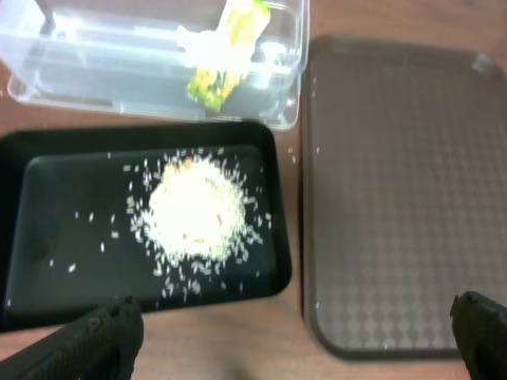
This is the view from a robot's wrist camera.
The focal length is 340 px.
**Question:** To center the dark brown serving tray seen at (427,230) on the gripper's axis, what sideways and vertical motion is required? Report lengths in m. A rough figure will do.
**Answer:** Right: 0.15 m, down: 0.14 m

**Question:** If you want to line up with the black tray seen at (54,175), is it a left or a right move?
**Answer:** Left

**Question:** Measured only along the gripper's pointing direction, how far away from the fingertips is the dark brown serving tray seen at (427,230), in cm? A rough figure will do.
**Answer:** 26 cm

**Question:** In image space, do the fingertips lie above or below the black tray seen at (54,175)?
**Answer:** Below

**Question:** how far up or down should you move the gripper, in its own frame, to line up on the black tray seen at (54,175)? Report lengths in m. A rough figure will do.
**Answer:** Down: 0.07 m

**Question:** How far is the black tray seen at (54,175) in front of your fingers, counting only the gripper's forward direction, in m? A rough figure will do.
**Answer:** 0.25 m

